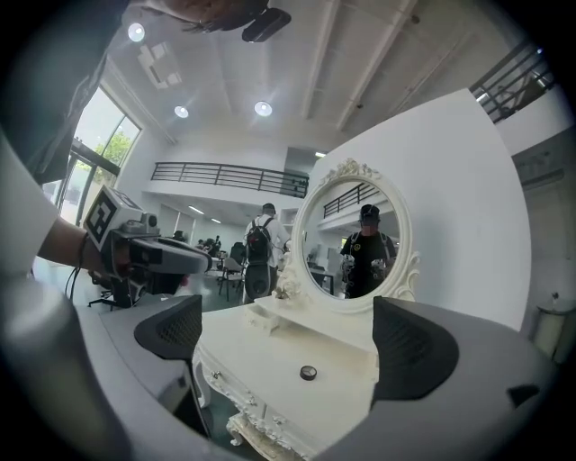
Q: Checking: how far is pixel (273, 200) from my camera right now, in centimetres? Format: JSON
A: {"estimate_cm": 380.7}
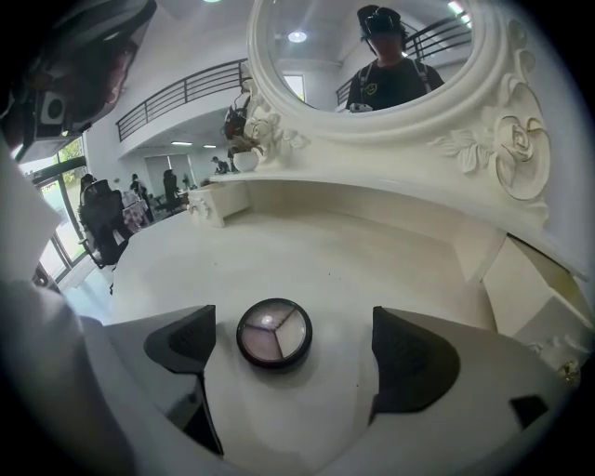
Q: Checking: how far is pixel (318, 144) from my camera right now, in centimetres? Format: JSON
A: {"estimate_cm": 25.2}
